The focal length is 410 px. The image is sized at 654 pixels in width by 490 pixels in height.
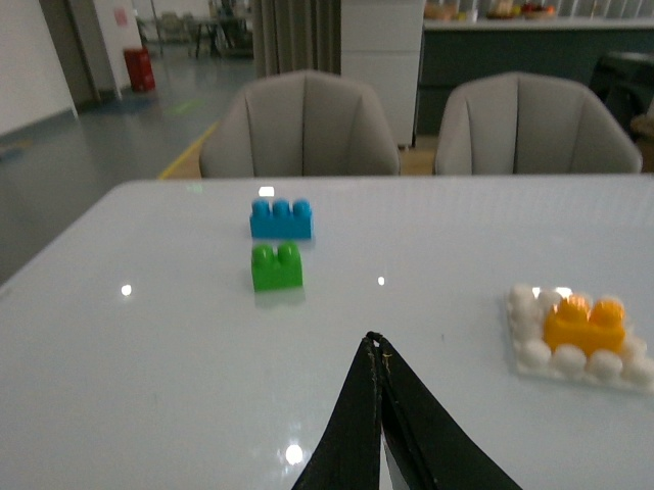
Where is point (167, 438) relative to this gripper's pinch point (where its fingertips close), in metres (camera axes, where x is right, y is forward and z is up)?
(-0.149, 0.254, -0.143)

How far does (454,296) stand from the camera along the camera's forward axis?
51.9 cm

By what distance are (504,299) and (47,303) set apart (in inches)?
23.03

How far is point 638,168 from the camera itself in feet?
3.02

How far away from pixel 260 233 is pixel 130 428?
34.5 cm

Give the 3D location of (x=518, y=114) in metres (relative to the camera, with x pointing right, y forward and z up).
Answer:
(0.476, 1.009, 0.339)

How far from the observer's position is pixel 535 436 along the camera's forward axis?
1.145 feet

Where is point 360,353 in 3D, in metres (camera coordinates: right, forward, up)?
(0.007, 0.091, -0.023)

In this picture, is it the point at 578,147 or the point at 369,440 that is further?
the point at 578,147

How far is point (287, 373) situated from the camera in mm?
414

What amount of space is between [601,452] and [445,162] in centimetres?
71.5

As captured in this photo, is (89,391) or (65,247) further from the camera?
(65,247)

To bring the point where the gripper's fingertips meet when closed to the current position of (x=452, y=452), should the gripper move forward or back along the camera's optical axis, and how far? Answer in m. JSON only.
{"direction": "back", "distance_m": 0.037}

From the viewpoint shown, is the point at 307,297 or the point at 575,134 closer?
the point at 307,297

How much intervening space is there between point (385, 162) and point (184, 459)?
2.515 feet

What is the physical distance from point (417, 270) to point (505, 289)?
0.12 m

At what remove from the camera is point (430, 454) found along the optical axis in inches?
2.53

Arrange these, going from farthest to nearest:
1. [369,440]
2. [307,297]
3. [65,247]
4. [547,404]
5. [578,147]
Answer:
1. [578,147]
2. [65,247]
3. [307,297]
4. [547,404]
5. [369,440]

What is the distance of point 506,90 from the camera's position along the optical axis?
1.01 meters

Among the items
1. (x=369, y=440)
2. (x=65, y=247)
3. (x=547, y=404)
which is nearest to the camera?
(x=369, y=440)

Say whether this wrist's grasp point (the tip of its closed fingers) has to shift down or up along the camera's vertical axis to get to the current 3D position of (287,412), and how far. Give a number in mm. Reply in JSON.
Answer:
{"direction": "down", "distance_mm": 128}

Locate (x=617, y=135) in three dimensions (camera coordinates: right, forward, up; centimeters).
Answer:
(67.9, 94.4, 27.1)

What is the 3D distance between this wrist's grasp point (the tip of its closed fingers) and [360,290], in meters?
0.43

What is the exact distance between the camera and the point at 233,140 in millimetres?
990

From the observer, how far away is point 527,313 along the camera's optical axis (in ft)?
1.48

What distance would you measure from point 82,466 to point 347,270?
364mm

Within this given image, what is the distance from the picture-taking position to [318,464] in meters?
0.06
